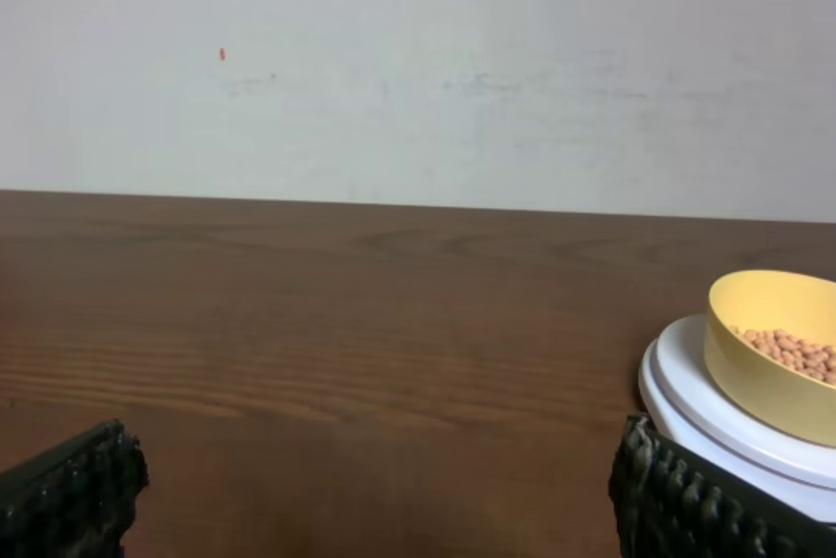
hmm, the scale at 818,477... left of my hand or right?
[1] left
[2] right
2
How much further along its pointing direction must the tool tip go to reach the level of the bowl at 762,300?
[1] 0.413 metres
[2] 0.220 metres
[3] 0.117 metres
2
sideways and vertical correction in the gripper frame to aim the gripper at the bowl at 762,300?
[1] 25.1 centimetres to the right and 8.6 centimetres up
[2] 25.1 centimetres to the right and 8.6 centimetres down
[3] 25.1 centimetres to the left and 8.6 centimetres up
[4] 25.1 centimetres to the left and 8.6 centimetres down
2
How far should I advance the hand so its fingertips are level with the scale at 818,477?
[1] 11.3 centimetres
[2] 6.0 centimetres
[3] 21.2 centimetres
1
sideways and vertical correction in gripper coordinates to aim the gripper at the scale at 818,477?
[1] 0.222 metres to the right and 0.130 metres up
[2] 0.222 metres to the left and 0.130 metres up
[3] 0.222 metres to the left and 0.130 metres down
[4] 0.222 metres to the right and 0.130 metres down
4
